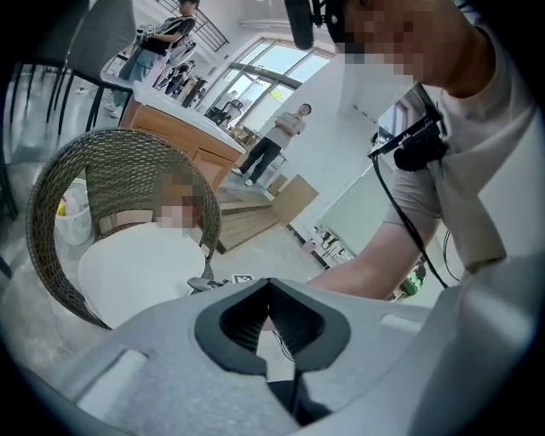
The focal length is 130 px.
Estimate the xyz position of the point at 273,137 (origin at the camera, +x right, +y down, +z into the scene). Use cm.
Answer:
(4.8, -119.6, 173.2)

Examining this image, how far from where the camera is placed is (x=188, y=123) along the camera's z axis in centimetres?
37.3

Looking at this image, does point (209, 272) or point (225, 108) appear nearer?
point (209, 272)

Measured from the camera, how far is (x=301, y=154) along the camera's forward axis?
2620 mm

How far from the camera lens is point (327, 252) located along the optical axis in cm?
260.9

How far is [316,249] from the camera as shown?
2.629 metres

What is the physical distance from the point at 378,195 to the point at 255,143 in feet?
9.815

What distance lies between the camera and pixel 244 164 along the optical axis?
2065mm

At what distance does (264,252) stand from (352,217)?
2.206 metres

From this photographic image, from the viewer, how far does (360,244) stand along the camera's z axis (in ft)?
8.476

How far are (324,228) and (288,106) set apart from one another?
309.2cm

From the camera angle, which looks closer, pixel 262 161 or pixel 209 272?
pixel 209 272

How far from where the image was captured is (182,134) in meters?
0.386

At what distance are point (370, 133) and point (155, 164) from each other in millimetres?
3513

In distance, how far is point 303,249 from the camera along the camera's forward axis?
2454 mm

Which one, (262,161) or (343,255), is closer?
(262,161)

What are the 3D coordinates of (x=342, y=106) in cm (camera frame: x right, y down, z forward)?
(151.3, -233.0, 198.7)
